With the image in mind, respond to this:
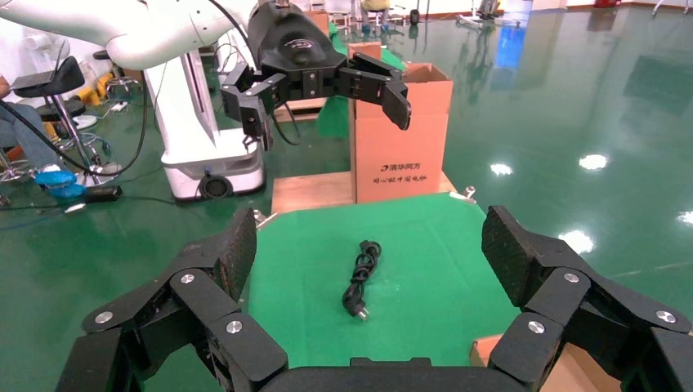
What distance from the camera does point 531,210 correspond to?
202.7 cm

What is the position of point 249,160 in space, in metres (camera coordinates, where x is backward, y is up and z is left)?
(-2.278, 0.253, 0.633)

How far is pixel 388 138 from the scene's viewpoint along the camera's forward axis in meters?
1.54

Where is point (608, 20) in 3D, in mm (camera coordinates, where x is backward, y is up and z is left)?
(-6018, 3073, -4428)

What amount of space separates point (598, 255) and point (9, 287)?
296.1 cm

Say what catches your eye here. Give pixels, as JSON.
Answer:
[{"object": "power cord", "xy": [362, 278]}, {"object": "tall carton", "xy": [400, 135]}]

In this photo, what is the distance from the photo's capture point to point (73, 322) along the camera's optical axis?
5.278ft

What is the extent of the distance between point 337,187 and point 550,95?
2.58 meters

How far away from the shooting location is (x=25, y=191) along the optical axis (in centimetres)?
255.2

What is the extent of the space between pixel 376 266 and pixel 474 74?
392.7 cm

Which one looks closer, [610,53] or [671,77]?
[671,77]

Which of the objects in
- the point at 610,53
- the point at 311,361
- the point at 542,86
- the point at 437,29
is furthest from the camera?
the point at 437,29

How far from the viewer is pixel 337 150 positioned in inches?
109.27

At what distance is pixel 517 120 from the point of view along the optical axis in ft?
9.90

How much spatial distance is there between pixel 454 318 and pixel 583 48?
5548 mm

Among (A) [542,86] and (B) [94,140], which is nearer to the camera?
(B) [94,140]

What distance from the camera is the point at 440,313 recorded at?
67.7cm

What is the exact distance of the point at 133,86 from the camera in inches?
182.63
